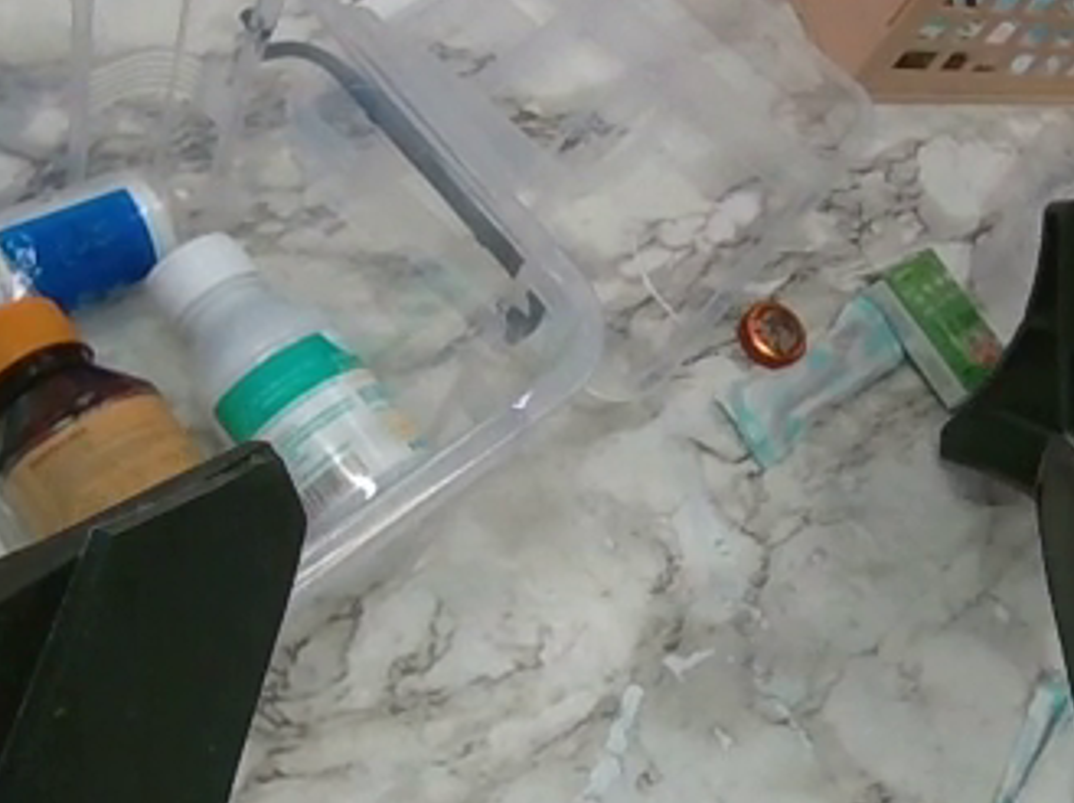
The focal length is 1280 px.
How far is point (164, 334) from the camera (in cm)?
36.6
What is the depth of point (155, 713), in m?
0.112
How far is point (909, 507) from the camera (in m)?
0.472
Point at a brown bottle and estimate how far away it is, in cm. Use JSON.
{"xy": [86, 435], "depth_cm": 31.3}
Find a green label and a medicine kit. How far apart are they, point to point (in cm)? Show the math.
Green label: pixel (305, 363), depth ~ 34.6 cm
Medicine kit: pixel (501, 200), depth ~ 33.7 cm
Gap across the image ~ 7.0 cm
Depth gap = 34.6 - 33.7 = 0.9 cm
Total distance = sqrt(gap across the image**2 + depth gap**2) = sqrt(7.0**2 + 0.9**2) = 7.1 cm
